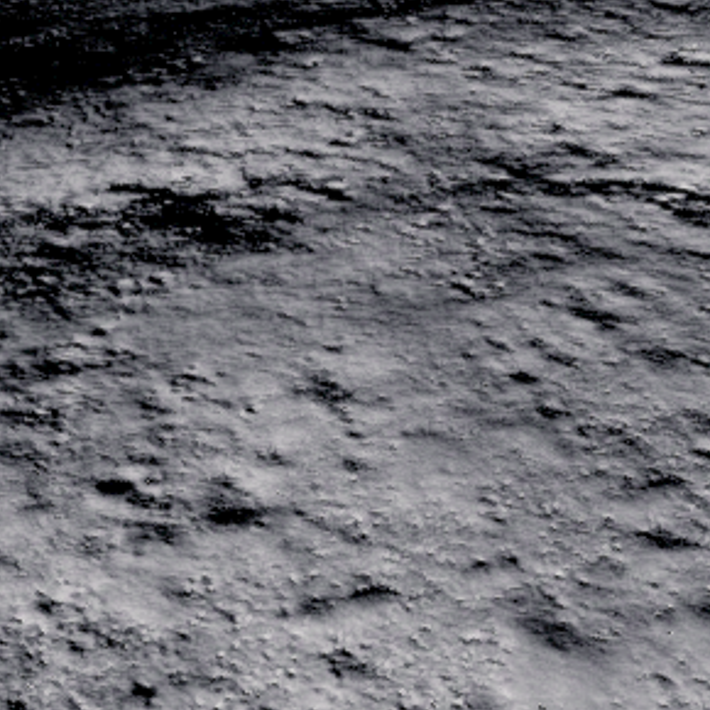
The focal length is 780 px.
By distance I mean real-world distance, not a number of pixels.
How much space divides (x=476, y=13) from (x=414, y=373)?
23.9m

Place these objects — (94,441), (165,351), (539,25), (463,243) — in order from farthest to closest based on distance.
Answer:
(539,25), (463,243), (165,351), (94,441)

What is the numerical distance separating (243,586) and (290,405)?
13.1ft

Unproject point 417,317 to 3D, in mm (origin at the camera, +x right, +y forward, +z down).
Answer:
(1270, 14992, -665)

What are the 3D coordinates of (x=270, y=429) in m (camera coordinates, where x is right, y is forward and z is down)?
(-1.28, 12.92, 1.26)

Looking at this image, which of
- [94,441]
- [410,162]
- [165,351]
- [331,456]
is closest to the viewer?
[331,456]

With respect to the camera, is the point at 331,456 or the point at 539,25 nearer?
the point at 331,456

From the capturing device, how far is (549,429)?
1135 cm

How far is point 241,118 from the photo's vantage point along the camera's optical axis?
28.1 metres

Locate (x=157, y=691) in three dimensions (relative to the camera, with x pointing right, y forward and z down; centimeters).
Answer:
(-218, 889, 384)

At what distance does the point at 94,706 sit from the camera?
8.94 m

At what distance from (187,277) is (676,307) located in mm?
10795

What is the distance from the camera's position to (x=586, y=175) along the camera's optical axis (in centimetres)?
1885

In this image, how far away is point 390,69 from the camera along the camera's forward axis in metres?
28.9

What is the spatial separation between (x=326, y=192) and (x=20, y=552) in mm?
12499

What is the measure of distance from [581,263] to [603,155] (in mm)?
5547

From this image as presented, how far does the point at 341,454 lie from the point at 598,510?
4.05 m

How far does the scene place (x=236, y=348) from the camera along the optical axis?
15.5m

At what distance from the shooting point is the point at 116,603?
10.3m

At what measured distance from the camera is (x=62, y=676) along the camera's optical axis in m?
9.43

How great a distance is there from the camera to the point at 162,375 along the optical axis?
50.0 ft

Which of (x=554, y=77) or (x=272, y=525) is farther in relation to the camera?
(x=554, y=77)
